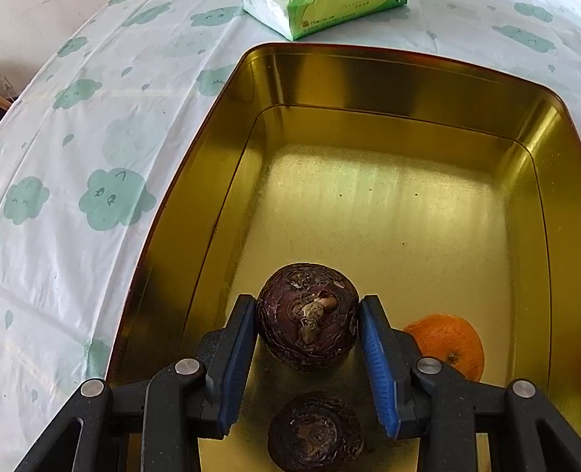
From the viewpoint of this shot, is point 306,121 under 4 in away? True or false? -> False
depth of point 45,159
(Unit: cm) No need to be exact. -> Approximately 22 cm
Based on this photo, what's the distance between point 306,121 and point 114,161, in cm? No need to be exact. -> Approximately 13 cm
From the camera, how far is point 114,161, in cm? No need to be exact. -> Approximately 20 cm
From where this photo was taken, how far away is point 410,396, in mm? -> Approximately 69 mm
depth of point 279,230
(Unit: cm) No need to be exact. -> Approximately 16 cm
